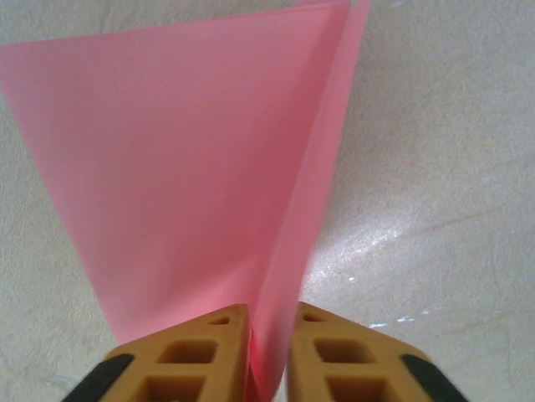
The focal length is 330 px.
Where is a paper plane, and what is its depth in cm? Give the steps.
Location: (184, 159)
Edges: (25, 141), (325, 204)
Span in pixels = sqrt((325 - 25)^2 + (204 - 141)^2) = 307 px
Actual span ≈ 9.9 cm
Depth = focal length * actual span / span in pixels = 330 * 9.9 / 307 = 10.6 cm
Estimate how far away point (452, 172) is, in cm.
10.3
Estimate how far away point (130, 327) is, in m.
0.127
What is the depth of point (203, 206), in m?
0.108
